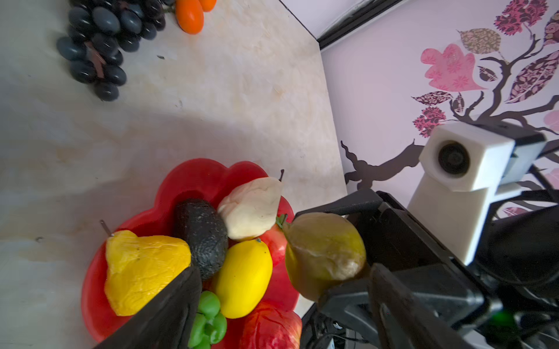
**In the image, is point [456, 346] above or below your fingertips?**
below

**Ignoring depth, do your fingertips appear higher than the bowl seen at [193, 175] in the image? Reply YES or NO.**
NO

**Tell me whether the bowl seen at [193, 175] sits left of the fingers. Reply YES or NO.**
YES

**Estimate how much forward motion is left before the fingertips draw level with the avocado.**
roughly 82 millimetres

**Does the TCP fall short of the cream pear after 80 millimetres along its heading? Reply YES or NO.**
YES

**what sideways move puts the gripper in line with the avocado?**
left 79 millimetres

